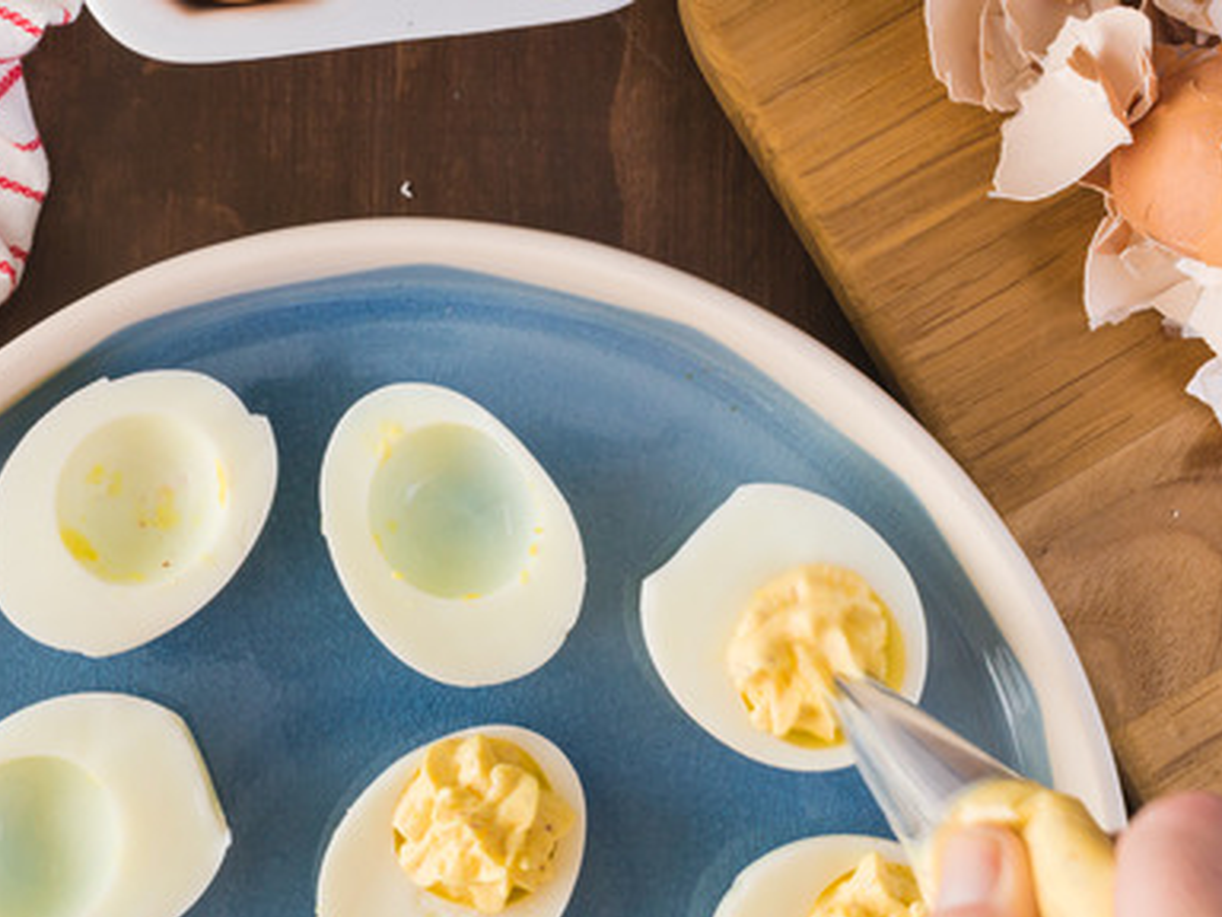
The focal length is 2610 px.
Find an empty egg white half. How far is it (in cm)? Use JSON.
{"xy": [450, 536], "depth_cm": 49.8}
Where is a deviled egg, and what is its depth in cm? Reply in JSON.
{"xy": [77, 826], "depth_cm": 50.1}
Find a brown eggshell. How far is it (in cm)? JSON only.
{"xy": [1210, 176], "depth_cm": 45.4}
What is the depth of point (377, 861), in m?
0.49
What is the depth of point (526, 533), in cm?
49.6
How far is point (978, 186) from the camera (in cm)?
49.1
